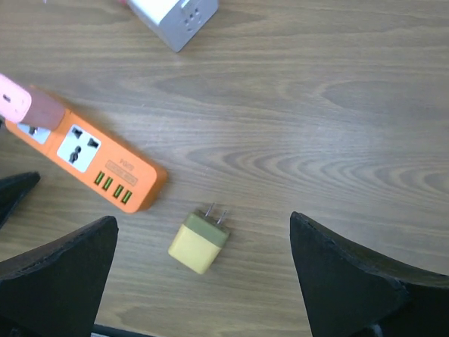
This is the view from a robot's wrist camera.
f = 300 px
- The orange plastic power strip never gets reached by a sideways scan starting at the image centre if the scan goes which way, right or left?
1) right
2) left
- 1)
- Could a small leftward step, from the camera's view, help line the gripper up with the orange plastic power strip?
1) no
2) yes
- 2)
